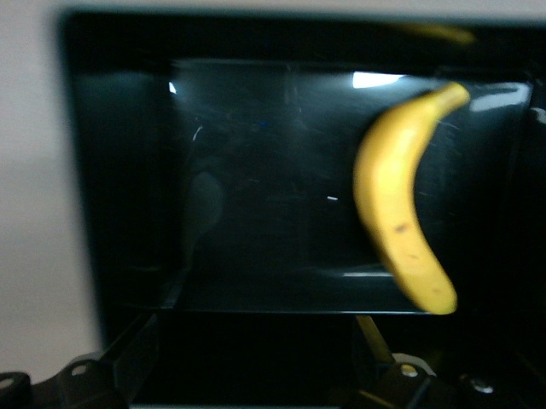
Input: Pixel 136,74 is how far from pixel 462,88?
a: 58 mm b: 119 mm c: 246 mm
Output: c
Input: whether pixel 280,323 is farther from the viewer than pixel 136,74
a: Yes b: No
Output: a
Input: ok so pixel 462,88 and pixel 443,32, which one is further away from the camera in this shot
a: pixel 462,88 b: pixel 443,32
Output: a
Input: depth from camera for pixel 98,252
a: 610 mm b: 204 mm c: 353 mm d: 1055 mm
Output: b
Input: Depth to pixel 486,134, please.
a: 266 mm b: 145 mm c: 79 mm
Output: a
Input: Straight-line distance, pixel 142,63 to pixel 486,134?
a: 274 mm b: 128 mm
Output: a
